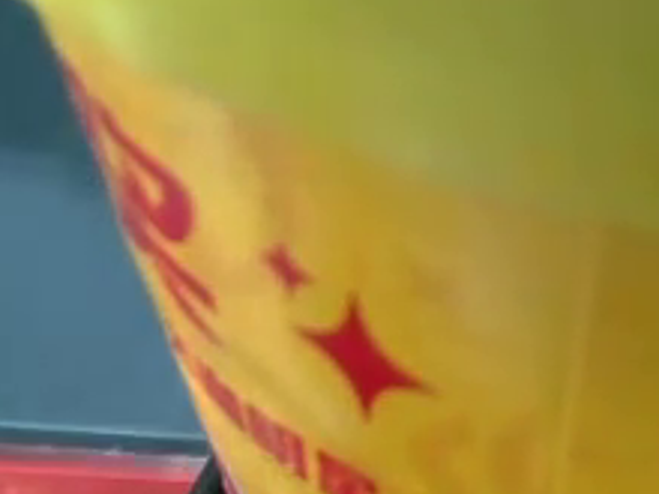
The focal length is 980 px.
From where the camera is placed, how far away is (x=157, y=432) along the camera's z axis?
311 millimetres

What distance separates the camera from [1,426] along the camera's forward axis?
314 millimetres

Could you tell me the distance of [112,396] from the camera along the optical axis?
32.1 centimetres

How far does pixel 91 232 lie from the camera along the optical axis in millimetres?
365

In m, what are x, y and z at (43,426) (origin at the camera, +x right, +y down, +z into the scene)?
(-0.085, 0.055, 0.314)

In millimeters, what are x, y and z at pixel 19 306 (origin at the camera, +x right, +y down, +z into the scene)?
(-99, 21, 345)

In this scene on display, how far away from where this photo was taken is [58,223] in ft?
1.209

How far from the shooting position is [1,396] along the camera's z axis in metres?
0.322

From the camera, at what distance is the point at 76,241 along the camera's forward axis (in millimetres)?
363

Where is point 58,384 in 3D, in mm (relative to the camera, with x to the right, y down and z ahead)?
(-83, 44, 324)

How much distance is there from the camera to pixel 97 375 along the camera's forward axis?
32.6cm

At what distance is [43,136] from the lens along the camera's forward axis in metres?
0.396
